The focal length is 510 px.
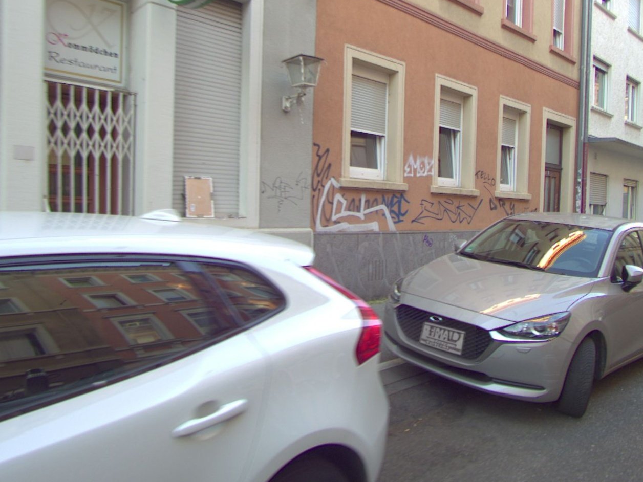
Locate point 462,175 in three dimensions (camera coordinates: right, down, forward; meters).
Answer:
(2.66, -1.20, 9.83)

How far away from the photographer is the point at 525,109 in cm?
1116

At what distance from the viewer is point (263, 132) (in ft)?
20.5

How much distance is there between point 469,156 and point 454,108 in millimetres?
915

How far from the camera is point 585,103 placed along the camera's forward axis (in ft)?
42.2

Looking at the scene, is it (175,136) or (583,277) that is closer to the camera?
(583,277)

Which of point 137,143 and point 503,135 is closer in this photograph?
point 137,143

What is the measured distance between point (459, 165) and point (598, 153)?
6.37m

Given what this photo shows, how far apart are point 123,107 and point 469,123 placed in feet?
21.4

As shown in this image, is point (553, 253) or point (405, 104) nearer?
point (553, 253)

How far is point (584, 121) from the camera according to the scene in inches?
510

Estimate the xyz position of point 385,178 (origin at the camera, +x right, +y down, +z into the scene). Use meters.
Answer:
(0.97, -0.93, 7.87)

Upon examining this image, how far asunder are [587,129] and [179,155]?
452 inches

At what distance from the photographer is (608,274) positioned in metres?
4.42

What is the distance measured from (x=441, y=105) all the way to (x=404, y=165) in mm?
1530

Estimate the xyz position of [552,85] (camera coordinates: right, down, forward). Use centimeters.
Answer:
(519, -339, 1169)

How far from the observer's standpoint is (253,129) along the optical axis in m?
6.12

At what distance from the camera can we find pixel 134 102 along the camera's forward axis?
5367mm

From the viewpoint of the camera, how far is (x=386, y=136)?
26.8ft

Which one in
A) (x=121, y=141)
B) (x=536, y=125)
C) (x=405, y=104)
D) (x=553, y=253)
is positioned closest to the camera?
(x=121, y=141)

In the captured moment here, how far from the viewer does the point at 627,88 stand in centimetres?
1713

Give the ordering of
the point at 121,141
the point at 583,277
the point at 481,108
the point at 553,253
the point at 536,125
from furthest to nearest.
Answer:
the point at 536,125, the point at 481,108, the point at 553,253, the point at 121,141, the point at 583,277

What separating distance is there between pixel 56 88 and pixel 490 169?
784 cm
